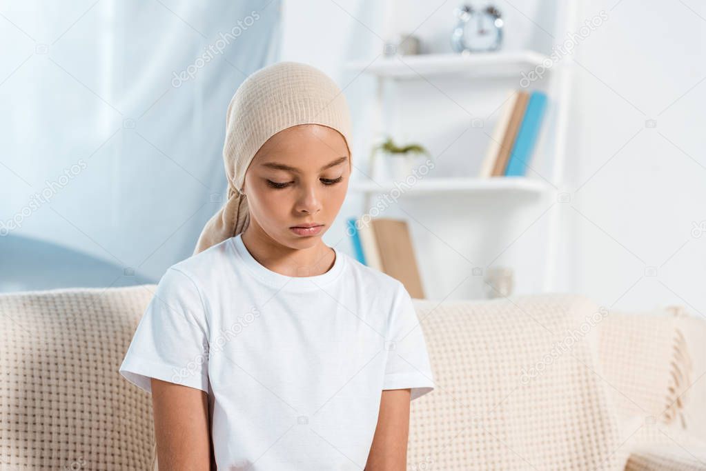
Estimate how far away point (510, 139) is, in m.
2.256
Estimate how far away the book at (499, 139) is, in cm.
226.0
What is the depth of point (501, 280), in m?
2.342
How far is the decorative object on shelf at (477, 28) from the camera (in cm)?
233.6
